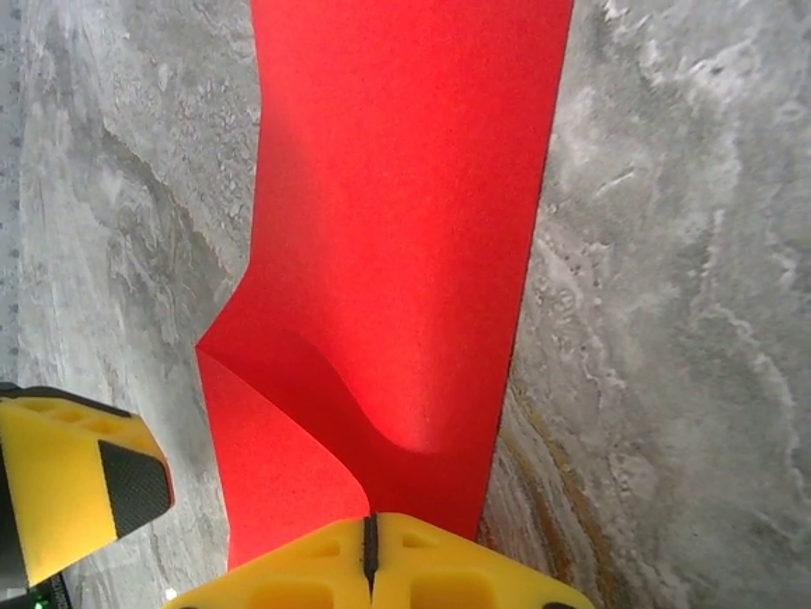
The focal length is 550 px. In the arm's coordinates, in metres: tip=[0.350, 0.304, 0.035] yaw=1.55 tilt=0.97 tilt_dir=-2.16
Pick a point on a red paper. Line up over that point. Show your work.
Red paper: pixel (354, 357)
Going straight down, the gripper lands at: (442, 522)
Gap right in the picture ≈ -0.024 m
Gap up in the picture ≈ 0.032 m
Picture right, in the arm's axes = (cos(yaw), sin(yaw)) = (cos(1.55), sin(1.55)) = (0.021, 1.000)
Picture up, in the arm's axes = (-sin(yaw), cos(yaw)) = (-1.000, 0.021)
Move = gap right · picture right + gap up · picture up = -0.024 · (0.021, 1.000) + 0.032 · (-1.000, 0.021) = (-0.033, -0.023) m
Target = tip + move = (0.350, 0.304) + (-0.033, -0.023) = (0.317, 0.281) m
Length of the move = √((-0.033)² + (-0.023)²) = 0.040 m
Already lined up (within 0.02 m)? 0.040 ≥ 0.02, so no
